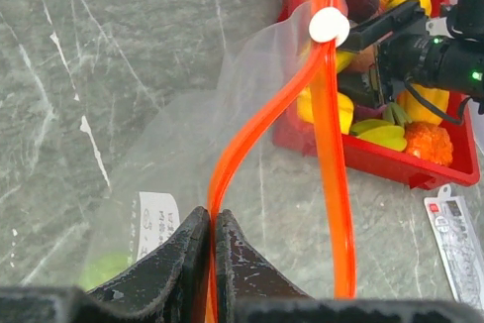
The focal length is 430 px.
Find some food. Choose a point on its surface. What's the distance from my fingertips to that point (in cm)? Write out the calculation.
Where the fingertips would meet: at (212, 215), depth ≈ 14.9 cm
Food: at (427, 137), depth ≈ 58.1 cm
Forward = object depth - fingertip depth = 58.1 - 14.9 = 43.2 cm
Right of the fingertips ≈ 27.6 cm
Down from the fingertips ≈ -5.6 cm
Total distance = √(forward² + right² + down²) = √(43.2² + 27.6² + (-5.6)²) = 51.6 cm
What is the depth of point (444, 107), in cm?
60.7
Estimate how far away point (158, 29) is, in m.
0.568
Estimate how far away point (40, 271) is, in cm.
40.4
